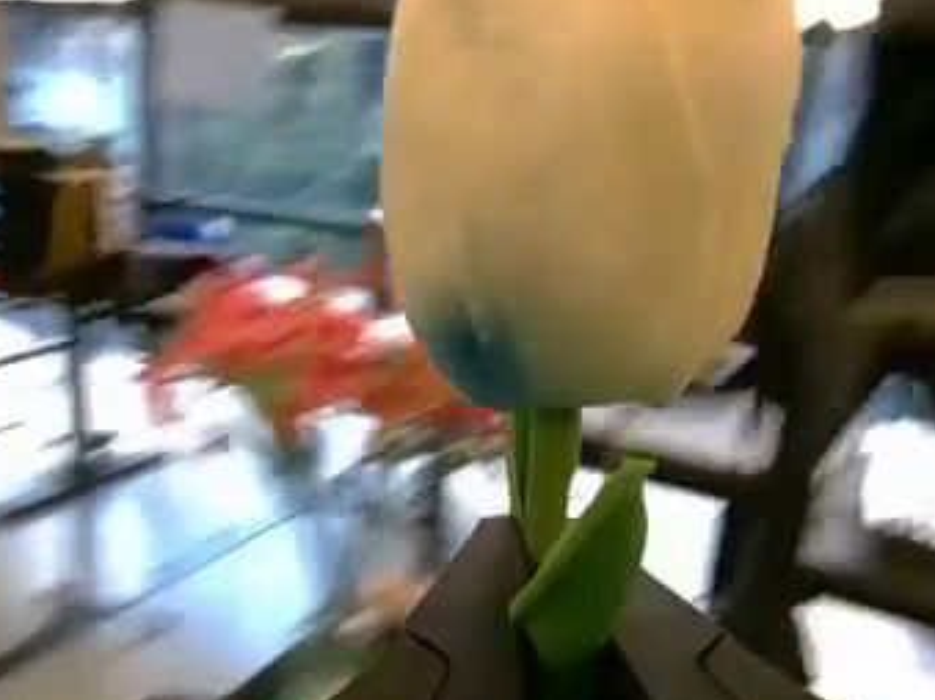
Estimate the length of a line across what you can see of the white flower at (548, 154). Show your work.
Real size ≈ 3.7 cm
Endpoints: (384, 154), (779, 154)
Apparent size = 779 - 384 = 395 px
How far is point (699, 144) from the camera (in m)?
0.077
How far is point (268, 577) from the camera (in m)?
2.621
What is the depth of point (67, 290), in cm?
231.5
